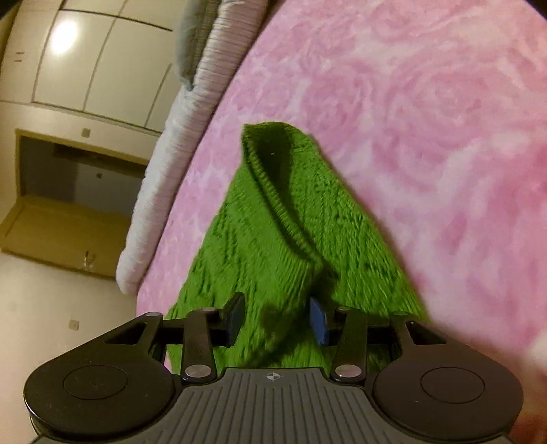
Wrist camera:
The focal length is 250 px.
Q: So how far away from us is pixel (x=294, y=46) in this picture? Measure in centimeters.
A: The depth is 32.8 cm.
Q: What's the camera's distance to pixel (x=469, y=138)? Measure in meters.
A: It's 0.102 m away.
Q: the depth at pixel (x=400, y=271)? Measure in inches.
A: 4.7 in.
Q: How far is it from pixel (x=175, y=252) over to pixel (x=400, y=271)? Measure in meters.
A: Estimated: 0.641 m.
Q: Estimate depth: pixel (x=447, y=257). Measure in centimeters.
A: Maybe 10.7 cm.
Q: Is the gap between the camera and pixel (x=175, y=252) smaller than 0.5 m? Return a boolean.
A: False
